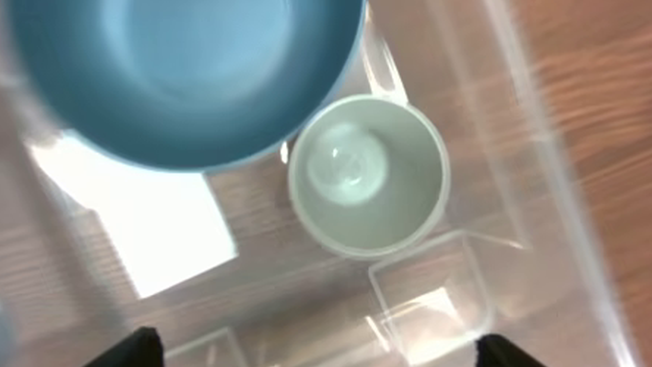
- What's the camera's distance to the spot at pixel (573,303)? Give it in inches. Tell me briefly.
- The range from the camera to the spot at pixel (573,303) is 13.1 inches.
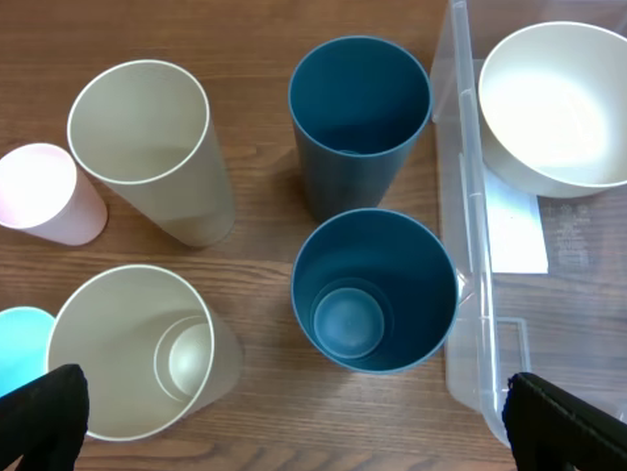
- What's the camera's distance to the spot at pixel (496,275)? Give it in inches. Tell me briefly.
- The range from the camera to the spot at pixel (496,275) is 15.7 inches.
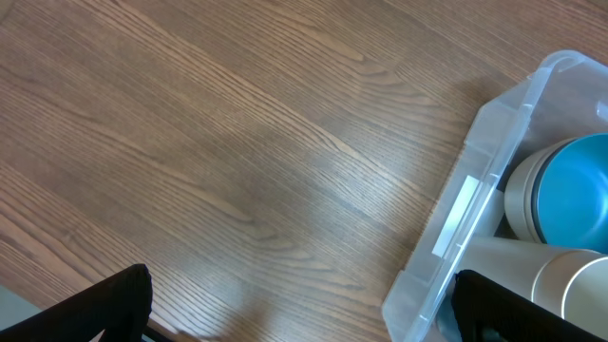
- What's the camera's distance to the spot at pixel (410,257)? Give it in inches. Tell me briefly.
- The range from the camera to the spot at pixel (410,257) is 17.3 inches.
